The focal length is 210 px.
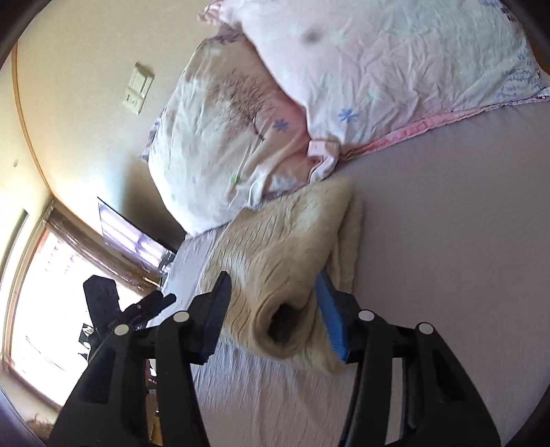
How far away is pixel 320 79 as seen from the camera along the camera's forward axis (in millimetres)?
214

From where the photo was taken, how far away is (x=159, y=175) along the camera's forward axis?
0.540m

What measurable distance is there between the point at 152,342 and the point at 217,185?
391mm

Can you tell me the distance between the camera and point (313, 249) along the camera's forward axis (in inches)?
6.99

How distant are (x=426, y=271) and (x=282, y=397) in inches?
7.06

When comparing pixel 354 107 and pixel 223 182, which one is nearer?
pixel 354 107

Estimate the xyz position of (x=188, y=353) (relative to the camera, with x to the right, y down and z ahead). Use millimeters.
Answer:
(-32, 48, 63)

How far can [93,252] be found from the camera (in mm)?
2579

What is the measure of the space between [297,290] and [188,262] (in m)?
0.535

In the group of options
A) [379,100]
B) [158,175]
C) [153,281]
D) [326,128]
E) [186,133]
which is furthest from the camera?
[153,281]

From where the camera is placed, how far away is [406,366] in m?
0.057

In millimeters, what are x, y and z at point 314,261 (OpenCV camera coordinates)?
(33, 30, 170)

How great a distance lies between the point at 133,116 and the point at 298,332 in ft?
2.590

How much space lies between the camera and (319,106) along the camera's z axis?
0.816 ft

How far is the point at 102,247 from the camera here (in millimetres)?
2680

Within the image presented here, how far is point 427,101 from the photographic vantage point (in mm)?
170

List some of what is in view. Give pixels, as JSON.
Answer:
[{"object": "sweater", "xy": [285, 254]}]
